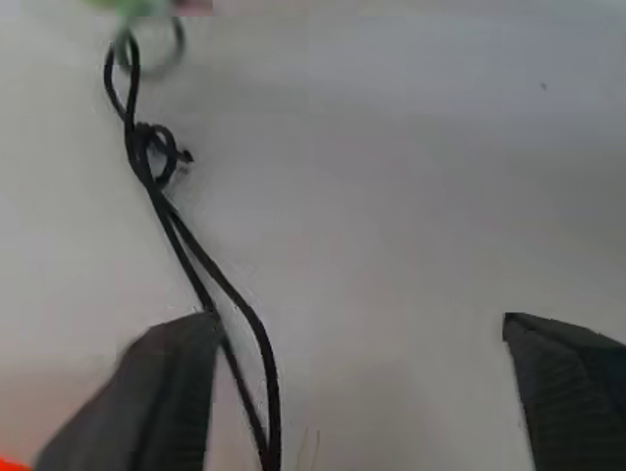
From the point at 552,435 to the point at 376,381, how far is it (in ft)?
0.14

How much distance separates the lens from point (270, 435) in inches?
4.33

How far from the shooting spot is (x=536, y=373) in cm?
9.1

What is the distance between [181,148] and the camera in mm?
168

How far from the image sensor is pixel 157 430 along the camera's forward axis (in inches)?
2.58

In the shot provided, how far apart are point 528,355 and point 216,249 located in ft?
0.26

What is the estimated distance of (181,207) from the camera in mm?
154

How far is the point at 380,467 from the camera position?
10.4 centimetres

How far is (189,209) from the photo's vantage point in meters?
0.15

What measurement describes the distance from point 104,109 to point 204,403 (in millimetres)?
113

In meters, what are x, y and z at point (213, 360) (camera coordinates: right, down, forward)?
(-0.016, 0.021, 0.097)

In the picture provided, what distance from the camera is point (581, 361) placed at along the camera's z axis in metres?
0.08

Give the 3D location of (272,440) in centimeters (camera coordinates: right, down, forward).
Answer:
(-0.8, 3.9, 10.9)

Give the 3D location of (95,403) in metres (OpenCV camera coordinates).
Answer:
(-0.026, 0.020, 0.070)

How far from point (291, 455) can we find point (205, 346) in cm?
3.1

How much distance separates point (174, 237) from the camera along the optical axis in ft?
0.48
